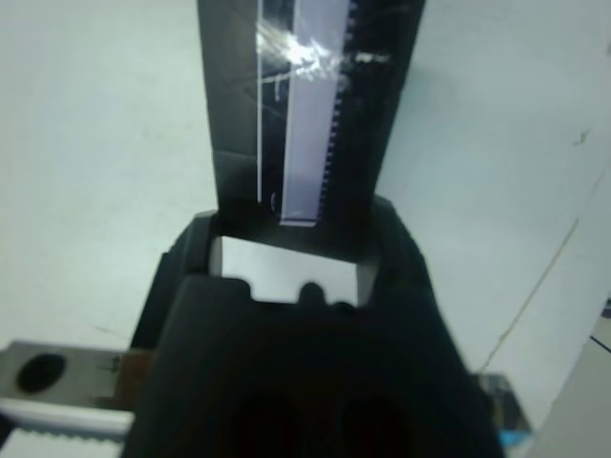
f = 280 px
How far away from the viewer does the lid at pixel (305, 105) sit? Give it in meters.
0.078

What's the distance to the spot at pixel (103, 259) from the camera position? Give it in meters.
0.181

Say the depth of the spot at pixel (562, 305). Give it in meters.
0.180

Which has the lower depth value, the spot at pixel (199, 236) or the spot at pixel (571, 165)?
spot at pixel (199, 236)

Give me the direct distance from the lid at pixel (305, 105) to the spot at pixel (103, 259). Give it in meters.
0.171

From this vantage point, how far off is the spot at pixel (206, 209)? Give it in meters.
0.175

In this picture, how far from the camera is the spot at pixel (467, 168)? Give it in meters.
0.161

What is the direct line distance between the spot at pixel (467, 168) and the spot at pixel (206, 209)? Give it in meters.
0.156

